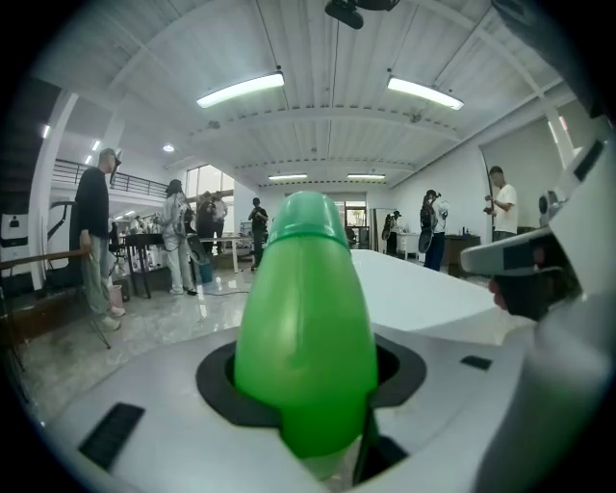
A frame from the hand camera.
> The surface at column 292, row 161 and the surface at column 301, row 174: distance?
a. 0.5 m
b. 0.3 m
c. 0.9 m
a
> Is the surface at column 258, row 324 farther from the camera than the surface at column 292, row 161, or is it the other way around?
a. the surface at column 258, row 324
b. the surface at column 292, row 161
b
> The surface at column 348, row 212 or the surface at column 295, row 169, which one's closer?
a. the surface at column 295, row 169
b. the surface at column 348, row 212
a
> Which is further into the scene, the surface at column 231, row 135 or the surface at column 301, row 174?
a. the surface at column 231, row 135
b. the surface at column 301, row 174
b
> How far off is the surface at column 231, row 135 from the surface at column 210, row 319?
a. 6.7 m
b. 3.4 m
b
